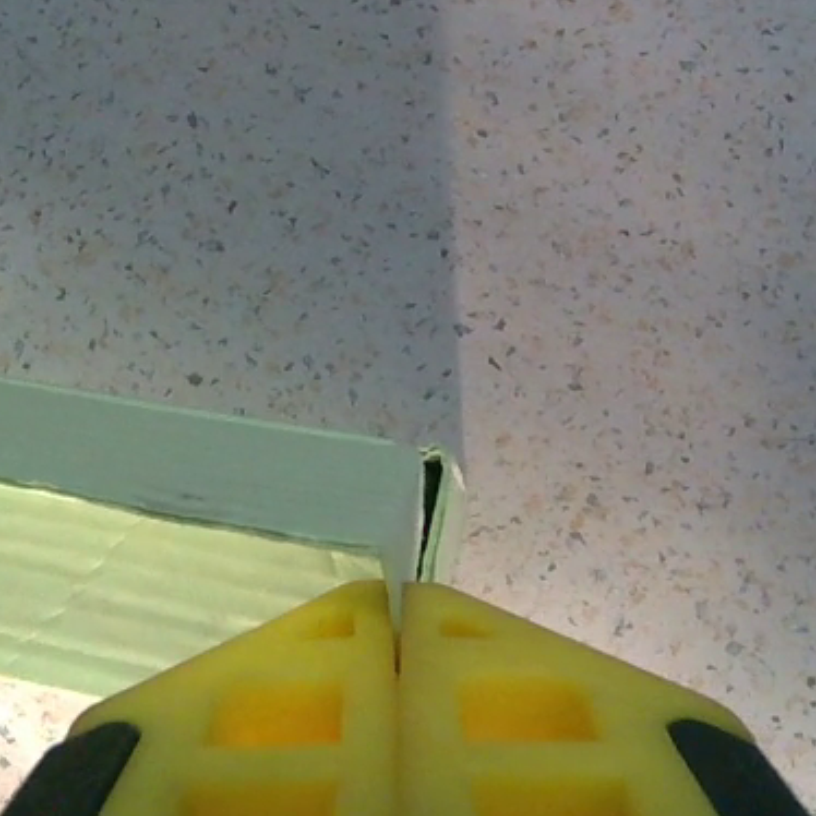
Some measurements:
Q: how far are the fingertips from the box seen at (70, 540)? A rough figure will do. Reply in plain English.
roughly 2 in
